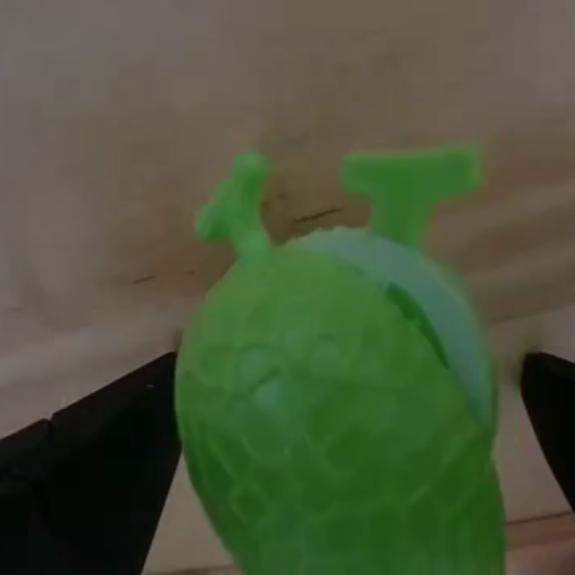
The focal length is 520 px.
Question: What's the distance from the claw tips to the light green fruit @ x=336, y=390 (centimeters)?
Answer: 4.2

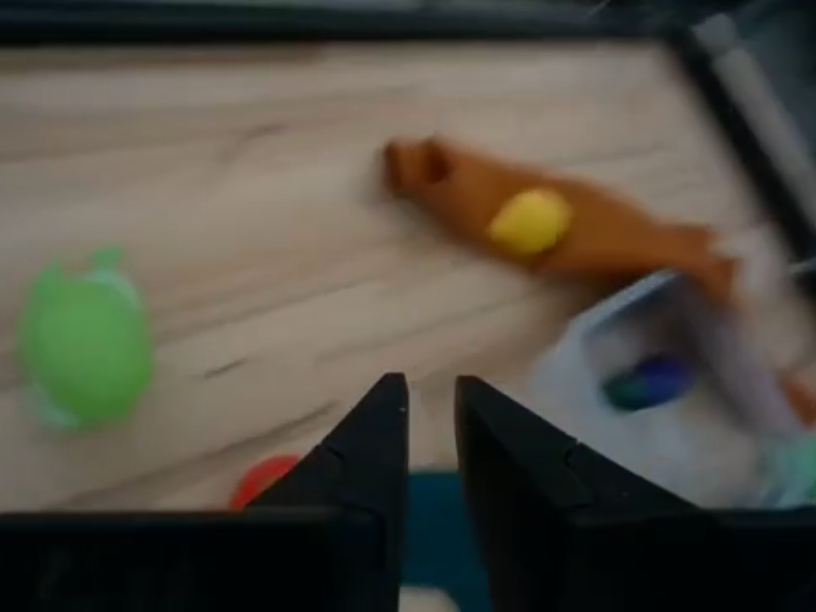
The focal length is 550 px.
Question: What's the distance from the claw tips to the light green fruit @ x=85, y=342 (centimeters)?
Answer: 17.7

